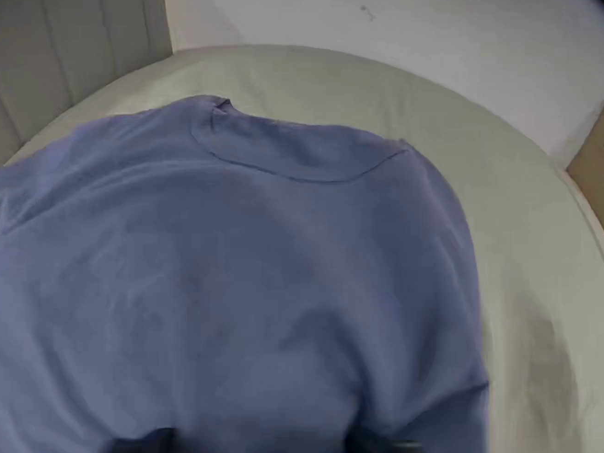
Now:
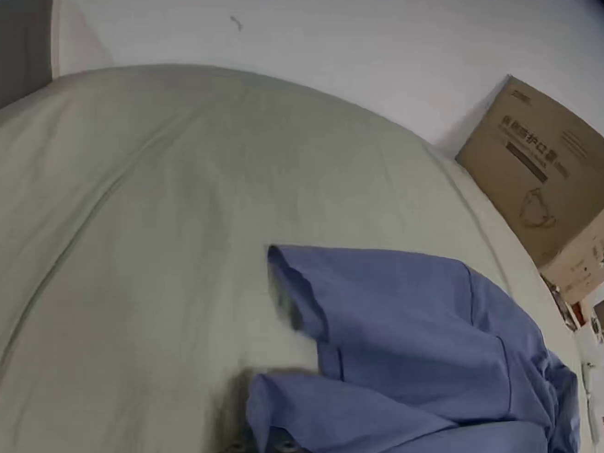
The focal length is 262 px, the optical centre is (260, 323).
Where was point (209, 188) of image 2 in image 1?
[476, 201]
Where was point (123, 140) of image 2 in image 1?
[364, 123]
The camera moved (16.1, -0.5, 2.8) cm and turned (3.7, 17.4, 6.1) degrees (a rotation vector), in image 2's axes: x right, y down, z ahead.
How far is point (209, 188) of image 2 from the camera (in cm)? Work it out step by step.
In image 1: (476, 201)
Lens distortion: too large to triangulate
Estimated depth ≈ 18.9 cm
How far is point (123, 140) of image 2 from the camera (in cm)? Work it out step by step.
In image 1: (364, 123)
Lens distortion: too large to triangulate
Estimated depth ≈ 20.7 cm
